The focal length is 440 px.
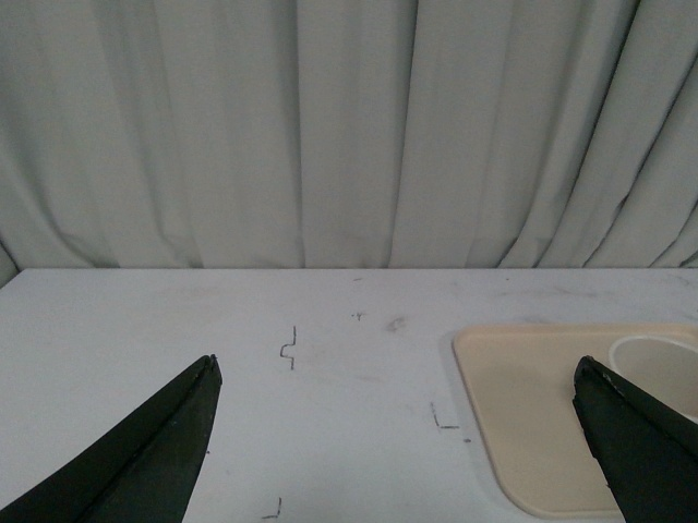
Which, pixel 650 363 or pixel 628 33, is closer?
pixel 650 363

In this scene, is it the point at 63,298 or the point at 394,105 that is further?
the point at 63,298

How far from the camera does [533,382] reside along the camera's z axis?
0.440 meters

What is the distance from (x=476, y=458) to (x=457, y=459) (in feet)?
0.053

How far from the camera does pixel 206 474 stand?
0.350m

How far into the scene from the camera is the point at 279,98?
480 mm

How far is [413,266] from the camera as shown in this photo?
632mm

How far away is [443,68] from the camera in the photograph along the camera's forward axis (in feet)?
1.496

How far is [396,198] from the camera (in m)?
0.556

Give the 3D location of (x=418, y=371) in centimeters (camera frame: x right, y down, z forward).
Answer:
(7.3, 10.8, 45.6)

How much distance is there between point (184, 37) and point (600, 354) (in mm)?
554

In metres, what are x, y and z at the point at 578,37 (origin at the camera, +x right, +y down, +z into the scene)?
(0.241, -0.241, 0.452)

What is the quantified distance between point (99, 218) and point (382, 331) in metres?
0.391

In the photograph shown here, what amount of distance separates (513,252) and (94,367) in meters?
0.545

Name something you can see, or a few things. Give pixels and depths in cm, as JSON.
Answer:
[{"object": "plate", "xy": [514, 413], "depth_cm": 40.6}, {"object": "bench", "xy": [131, 326], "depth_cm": 51.3}]

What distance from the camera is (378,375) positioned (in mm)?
450

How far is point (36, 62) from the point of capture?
0.450 metres

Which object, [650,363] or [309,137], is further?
[309,137]
